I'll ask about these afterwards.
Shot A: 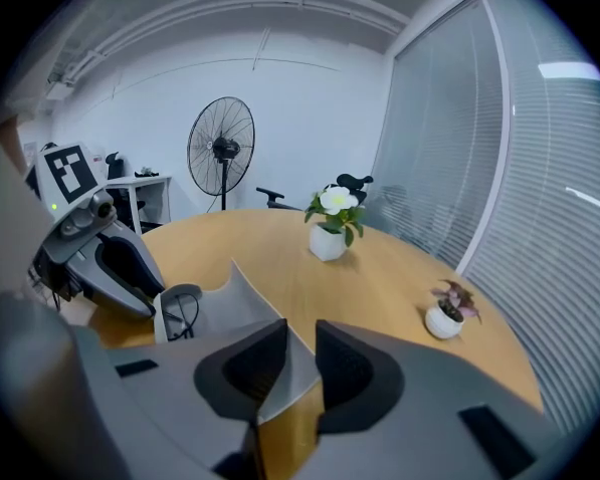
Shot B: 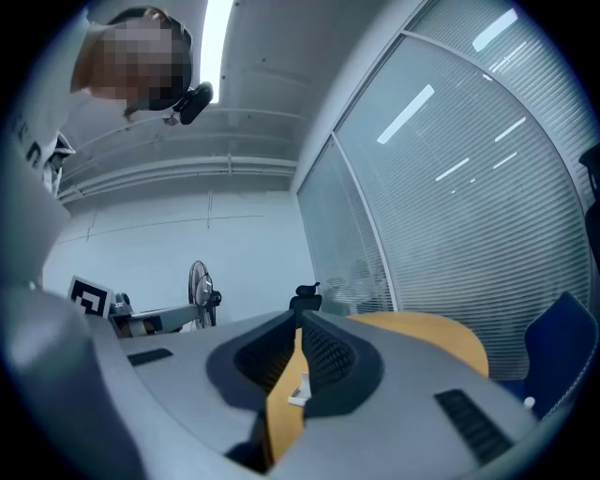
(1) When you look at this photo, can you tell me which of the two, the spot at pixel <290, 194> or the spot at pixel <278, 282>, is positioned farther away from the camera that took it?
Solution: The spot at pixel <290, 194>
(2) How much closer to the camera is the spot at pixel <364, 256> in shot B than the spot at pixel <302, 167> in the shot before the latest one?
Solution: 33.7 centimetres
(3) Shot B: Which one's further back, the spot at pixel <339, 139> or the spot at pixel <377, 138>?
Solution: The spot at pixel <339, 139>
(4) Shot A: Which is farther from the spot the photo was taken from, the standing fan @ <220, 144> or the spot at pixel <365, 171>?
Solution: The spot at pixel <365, 171>
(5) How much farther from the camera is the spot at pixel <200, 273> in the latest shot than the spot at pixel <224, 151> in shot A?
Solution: 17.7 centimetres
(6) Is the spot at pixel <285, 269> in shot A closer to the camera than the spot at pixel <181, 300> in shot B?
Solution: Yes
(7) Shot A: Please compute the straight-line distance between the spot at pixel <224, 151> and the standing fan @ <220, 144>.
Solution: Approx. 6.4 centimetres
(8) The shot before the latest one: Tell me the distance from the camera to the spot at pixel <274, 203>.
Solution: Approx. 76.3 centimetres
